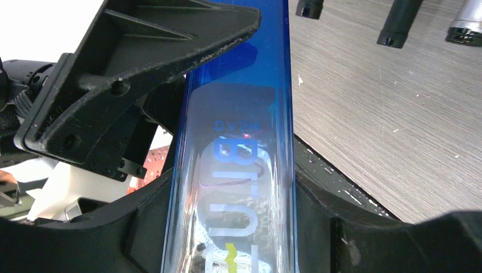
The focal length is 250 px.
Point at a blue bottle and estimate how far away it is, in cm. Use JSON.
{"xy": [229, 232], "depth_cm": 10.6}
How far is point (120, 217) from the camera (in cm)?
7.0
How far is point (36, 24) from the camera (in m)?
0.51
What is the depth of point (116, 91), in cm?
11.6
